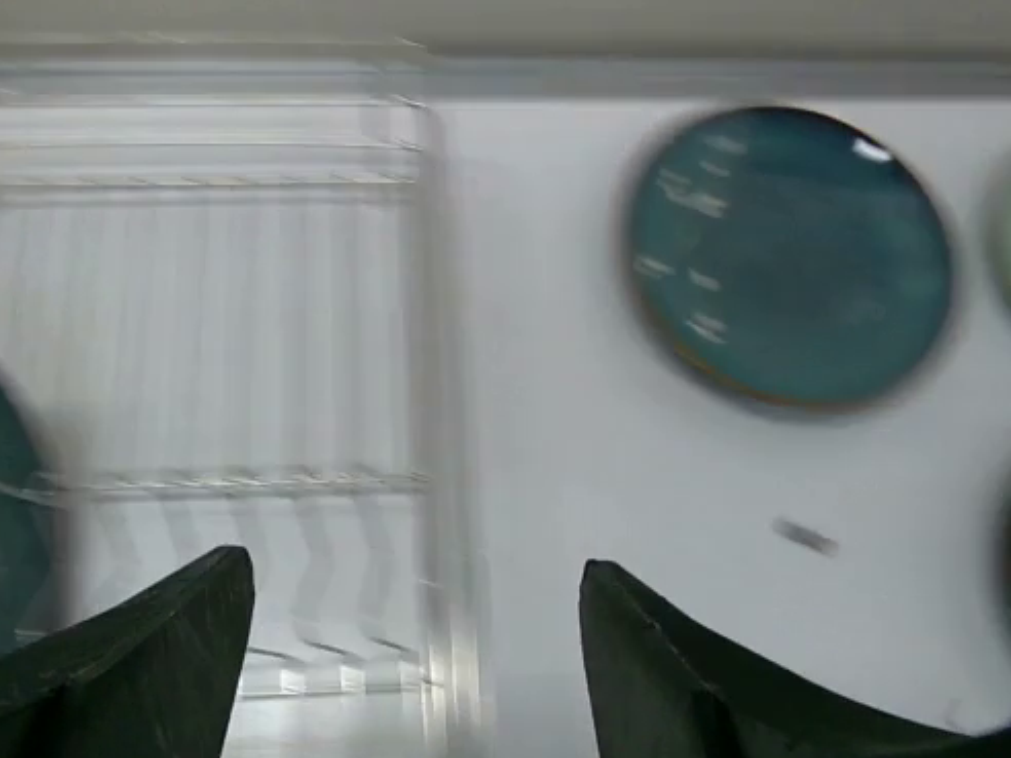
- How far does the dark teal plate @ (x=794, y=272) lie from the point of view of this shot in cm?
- about 49.8 cm
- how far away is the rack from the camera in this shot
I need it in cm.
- about 48.2 cm
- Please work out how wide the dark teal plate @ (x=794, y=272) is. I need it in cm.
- about 20.1 cm
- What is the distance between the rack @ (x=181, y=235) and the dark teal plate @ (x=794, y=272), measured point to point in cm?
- about 37.5 cm
